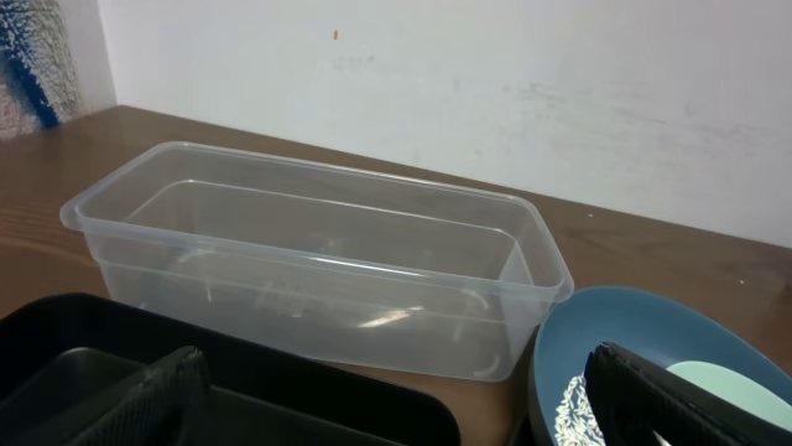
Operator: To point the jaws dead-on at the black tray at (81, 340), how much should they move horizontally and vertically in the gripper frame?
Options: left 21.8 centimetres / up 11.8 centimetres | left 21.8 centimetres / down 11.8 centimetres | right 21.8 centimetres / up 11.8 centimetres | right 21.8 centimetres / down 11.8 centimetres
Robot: left 21.8 centimetres / down 11.8 centimetres
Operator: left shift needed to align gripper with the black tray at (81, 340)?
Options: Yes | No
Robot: Yes
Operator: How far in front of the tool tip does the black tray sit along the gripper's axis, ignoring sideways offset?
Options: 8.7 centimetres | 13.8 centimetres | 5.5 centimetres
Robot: 13.8 centimetres
